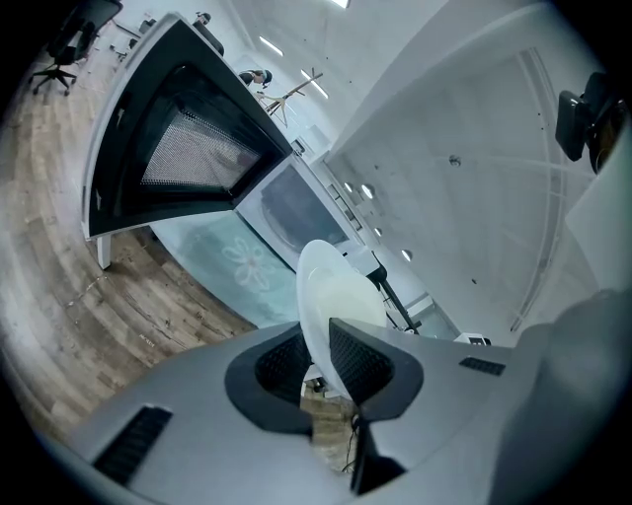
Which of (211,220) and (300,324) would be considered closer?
(300,324)

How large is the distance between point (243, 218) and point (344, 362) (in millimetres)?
454

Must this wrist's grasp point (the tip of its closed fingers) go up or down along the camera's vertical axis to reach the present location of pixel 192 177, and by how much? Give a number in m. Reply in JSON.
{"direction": "up", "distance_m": 0.168}

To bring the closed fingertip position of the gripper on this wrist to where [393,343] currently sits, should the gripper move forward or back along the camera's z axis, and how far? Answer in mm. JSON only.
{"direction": "back", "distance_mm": 42}

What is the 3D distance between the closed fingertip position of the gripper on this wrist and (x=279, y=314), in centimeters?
26.8

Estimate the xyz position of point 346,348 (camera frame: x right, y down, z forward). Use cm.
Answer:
(1.9, 6.7, 8.8)

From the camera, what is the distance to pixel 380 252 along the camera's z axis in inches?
235.56

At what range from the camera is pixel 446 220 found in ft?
8.262

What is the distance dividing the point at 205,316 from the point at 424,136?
3.419 meters

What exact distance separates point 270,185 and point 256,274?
23.5 cm

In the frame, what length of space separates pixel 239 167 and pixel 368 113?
2175mm

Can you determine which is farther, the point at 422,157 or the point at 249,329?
the point at 422,157

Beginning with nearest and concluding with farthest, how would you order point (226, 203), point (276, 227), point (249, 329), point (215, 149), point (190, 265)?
point (215, 149) < point (190, 265) < point (226, 203) < point (276, 227) < point (249, 329)

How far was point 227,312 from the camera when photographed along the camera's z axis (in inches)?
35.29

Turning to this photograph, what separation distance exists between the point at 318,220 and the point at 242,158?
0.808ft

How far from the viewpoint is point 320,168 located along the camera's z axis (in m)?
5.471

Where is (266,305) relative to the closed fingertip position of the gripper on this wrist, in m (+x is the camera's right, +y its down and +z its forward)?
(-0.126, 0.077, 0.212)

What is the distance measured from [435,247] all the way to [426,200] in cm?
134.1

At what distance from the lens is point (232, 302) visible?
1.032 ft

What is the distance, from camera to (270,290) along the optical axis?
351 millimetres

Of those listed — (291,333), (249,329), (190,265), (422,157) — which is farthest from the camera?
(422,157)

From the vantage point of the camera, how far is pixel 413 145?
2.085m

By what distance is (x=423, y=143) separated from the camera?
6.138 ft

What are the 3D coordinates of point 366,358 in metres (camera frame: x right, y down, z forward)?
(0.028, 0.062, 0.071)

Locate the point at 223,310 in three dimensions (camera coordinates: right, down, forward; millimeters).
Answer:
(-639, 420, 881)

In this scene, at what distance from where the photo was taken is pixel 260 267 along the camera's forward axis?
369 mm
